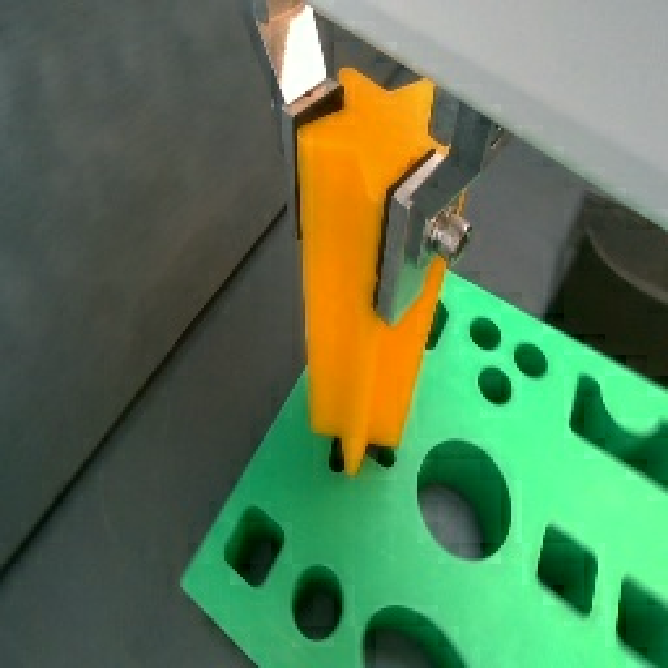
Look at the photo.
how much behind the point at (x=434, y=215) is the point at (x=220, y=463)
around 18.3 centimetres
Estimate the camera's range to the point at (x=601, y=136).
around 6.5 centimetres
Tell me the distance from the viewpoint to the point at (x=541, y=549).
around 23.7 centimetres
How far do you reckon the point at (x=434, y=215) is from the point at (x=478, y=585)?
around 16.4 centimetres
dist the point at (x=220, y=463) to the point at (x=541, y=549)?
around 21.0 centimetres
Give the depth of the point at (x=478, y=585) relative to the camera.
around 20.8 centimetres
What's the 3D distance the point at (x=58, y=515) to the point at (x=71, y=463)?
around 2.7 centimetres
